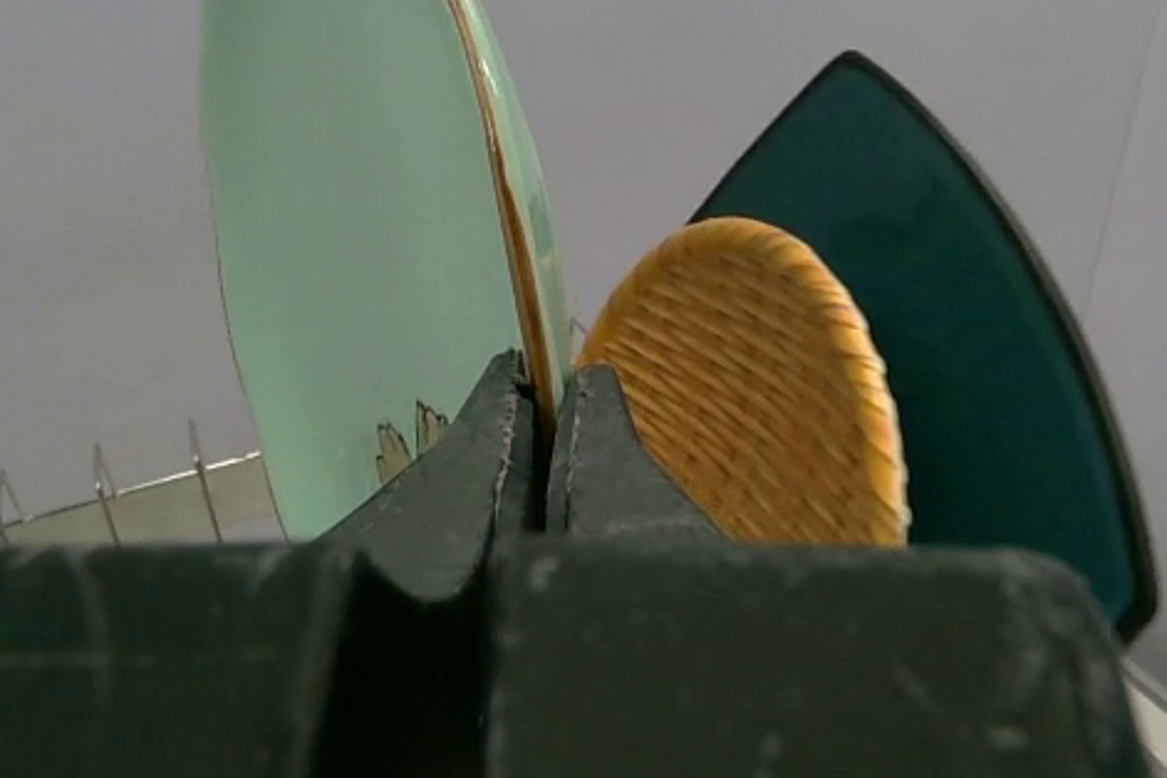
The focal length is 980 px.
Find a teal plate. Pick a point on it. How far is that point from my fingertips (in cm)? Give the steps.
Where the fingertips would meet: at (560, 384), depth: about 14.9 cm
Teal plate: at (974, 330), depth: about 23.9 cm
Ahead = object depth - fingertip depth = 23.9 - 14.9 = 9.0 cm
Right of the fingertips: about 9.9 cm
Down from the fingertips: about -0.3 cm
Total distance = sqrt(ahead^2 + right^2 + down^2) = sqrt(9.0^2 + 9.9^2 + (-0.3)^2) = 13.4 cm
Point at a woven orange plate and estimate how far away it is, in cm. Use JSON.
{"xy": [759, 390], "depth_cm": 26.8}
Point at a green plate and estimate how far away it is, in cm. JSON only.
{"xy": [343, 167], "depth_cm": 20.4}
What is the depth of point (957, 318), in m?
0.244
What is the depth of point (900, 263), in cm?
26.1
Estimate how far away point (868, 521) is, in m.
0.209
